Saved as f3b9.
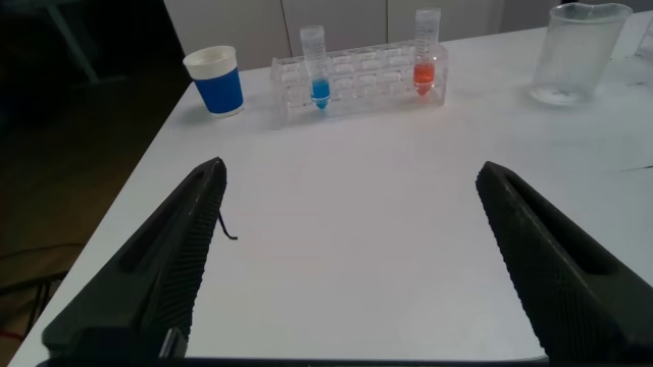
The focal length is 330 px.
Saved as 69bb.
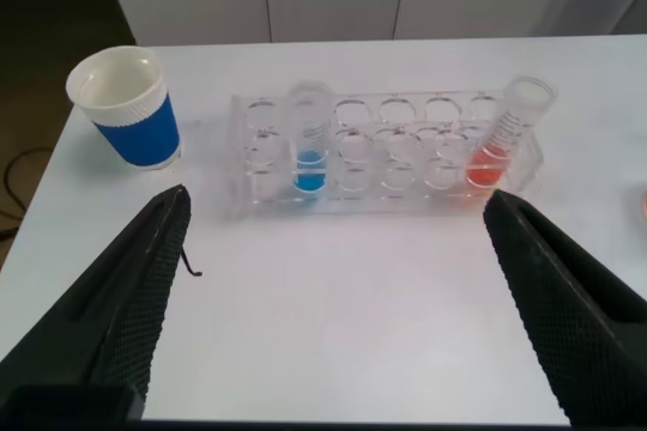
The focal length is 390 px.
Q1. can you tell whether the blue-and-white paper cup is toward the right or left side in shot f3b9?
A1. Left

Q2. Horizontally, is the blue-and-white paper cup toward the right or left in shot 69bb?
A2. Left

